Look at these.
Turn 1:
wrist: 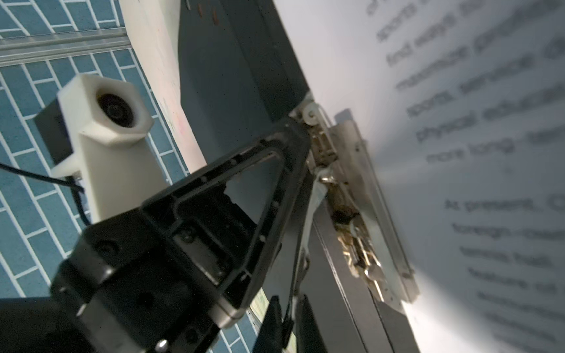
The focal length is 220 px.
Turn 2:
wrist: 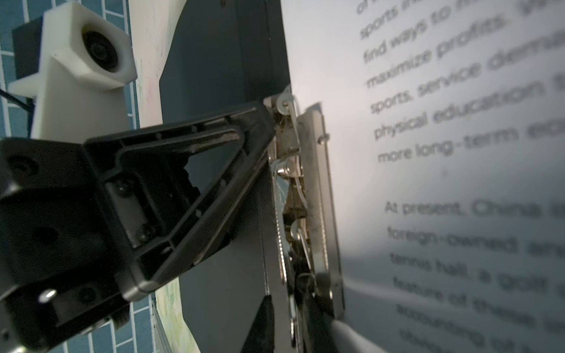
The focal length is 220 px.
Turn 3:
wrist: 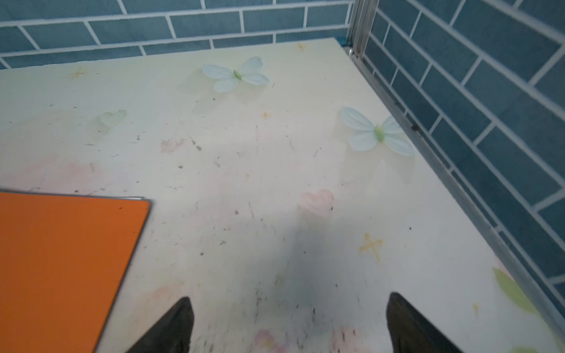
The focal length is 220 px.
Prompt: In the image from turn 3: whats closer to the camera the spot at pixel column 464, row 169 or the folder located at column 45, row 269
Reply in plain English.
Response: The nearer to the camera, of the spot at pixel column 464, row 169 and the folder located at column 45, row 269, is the folder located at column 45, row 269.

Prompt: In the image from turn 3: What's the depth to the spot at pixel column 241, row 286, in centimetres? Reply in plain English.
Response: The depth at the spot at pixel column 241, row 286 is 19.3 centimeters.

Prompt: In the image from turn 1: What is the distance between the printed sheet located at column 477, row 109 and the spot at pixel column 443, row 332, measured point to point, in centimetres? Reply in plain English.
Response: The direct distance between the printed sheet located at column 477, row 109 and the spot at pixel column 443, row 332 works out to 8.0 centimeters.

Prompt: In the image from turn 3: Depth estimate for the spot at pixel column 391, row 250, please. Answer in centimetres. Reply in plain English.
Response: The spot at pixel column 391, row 250 has a depth from the camera of 21.3 centimeters.

